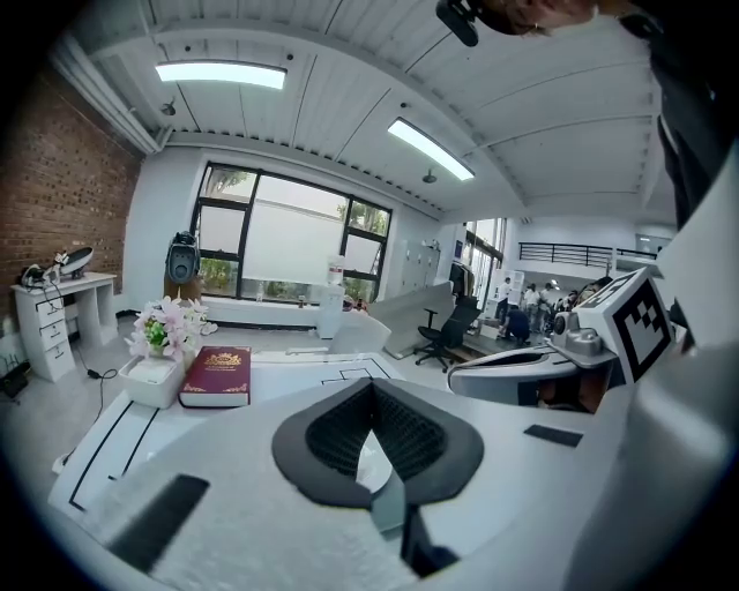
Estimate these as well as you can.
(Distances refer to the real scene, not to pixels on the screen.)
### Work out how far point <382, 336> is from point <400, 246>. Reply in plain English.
Roughly 253 centimeters in a straight line.

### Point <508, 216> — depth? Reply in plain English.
I'd estimate 242 centimeters.

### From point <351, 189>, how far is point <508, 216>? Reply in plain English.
Close to 286 centimeters.

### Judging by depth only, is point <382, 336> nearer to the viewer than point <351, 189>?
Yes.

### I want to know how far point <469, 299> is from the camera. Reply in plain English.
Its depth is about 293 centimeters.

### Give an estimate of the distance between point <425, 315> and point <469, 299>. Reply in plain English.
Around 87 centimeters.

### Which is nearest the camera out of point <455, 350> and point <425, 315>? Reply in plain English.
Should be point <455, 350>.

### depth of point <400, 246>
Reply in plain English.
Its depth is about 312 centimeters.

